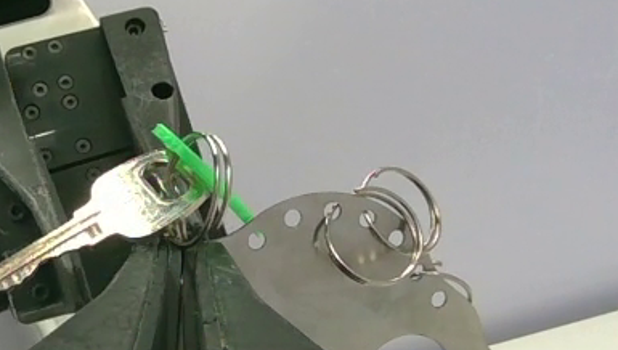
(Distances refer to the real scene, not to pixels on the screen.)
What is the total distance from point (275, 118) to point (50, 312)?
1.679ft

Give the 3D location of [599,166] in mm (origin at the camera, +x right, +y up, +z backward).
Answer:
(304, 10, -796)

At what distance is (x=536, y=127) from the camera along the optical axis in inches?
30.62

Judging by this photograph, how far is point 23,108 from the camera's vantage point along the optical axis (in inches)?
9.77

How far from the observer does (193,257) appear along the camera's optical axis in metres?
0.13

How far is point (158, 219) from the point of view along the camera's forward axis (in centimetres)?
14.1

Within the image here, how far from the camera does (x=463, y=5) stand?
0.74 m

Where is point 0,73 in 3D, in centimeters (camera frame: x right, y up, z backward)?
(-11.1, 3.7, -23.7)

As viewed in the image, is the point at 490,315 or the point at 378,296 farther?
the point at 490,315

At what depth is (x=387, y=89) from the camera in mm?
746

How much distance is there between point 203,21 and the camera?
27.75 inches

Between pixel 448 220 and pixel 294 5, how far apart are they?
0.28m

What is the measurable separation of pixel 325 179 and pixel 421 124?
115 millimetres

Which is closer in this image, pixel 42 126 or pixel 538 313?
pixel 42 126

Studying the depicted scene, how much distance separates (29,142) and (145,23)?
0.07 m

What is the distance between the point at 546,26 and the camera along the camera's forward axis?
0.76 m

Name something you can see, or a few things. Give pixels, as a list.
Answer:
- silver key (76, 230)
